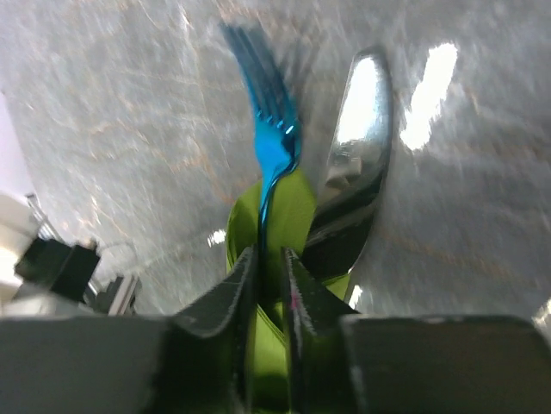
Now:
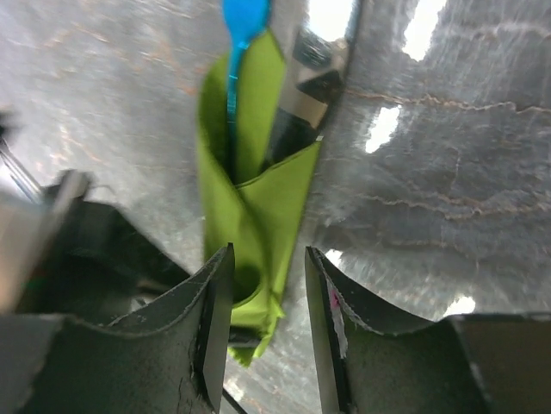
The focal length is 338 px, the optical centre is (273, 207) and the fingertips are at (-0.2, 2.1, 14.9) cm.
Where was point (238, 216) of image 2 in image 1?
[270, 332]
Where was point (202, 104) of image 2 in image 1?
[234, 229]
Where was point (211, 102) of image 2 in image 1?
[243, 227]
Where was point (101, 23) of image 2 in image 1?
[144, 126]
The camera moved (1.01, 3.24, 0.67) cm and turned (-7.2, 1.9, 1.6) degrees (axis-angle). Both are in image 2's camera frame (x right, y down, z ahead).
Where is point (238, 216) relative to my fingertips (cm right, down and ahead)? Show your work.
In image 1: (270, 332)
Lens distortion: small
Corrected for the turn = (270, 332) rotated by (7.2, -1.9, -1.6) degrees = (262, 286)
Shift in y = 286 - 216 = 70 px
Pixels from centre = 286 - 207 = 79 px
Depth = (focal length * move down - pixels from centre * move ahead) / shift = (338 * 3.24 - 79 * 0.67) / 70 = (1095.12 - 52.93) / 70 = 1042.19 / 70 = 14.9 cm
Right of the camera = (x - centre x) * depth / focal length = (238 - 273) * 14.9 / 338 = -1.5 cm
Down from the camera = (y - centre y) * depth / focal length = (216 - 207) * 14.9 / 338 = 0.4 cm
From the fingertips = (right, down, depth) - fingertips = (-1.5, 0.4, 14.9) - (-0.2, 2.1, 14.9) = (-1.3, -1.7, 0.0) cm
Between the fingers? maybe
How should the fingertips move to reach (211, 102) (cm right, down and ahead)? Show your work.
In image 1: (243, 227)
Lens distortion: small
Corrected for the turn = (243, 227) rotated by (7.2, -1.9, -1.6) degrees = (232, 185)
Shift in y = 185 - 102 = 83 px
Pixels from centre = 185 - 207 = -22 px
Depth = (focal length * move down - pixels from centre * move ahead) / shift = (338 * 3.24 - (-22) * 0.67) / 83 = (1095.12 - (-14.74)) / 83 = 1109.86 / 83 = 13.4 cm
Right of the camera = (x - centre x) * depth / focal length = (211 - 273) * 13.4 / 338 = -2.5 cm
Down from the camera = (y - centre y) * depth / focal length = (102 - 207) * 13.4 / 338 = -4.2 cm
From the fingertips = (right, down, depth) - fingertips = (-2.5, -4.2, 13.4) - (-0.2, 2.1, 14.9) = (-2.3, -6.3, -1.5) cm
Between the fingers? no
